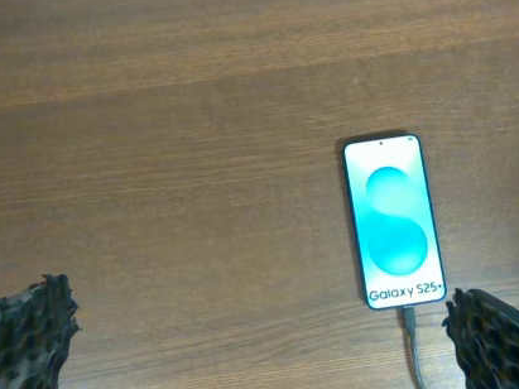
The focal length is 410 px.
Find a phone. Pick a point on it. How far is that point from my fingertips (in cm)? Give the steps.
Where the fingertips would meet: pixel (265, 307), depth ≈ 9.5 cm
Phone: pixel (385, 168), depth ≈ 39.5 cm
Ahead = object depth - fingertip depth = 39.5 - 9.5 = 30.0 cm
Right of the fingertips ≈ 11.3 cm
Down from the fingertips ≈ -2.8 cm
Straight-line distance = √(ahead² + right² + down²) = √(30.0² + 11.3² + (-2.8)²) = 32.2 cm
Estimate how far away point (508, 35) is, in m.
0.424
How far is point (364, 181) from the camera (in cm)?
39.4
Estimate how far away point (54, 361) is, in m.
0.095
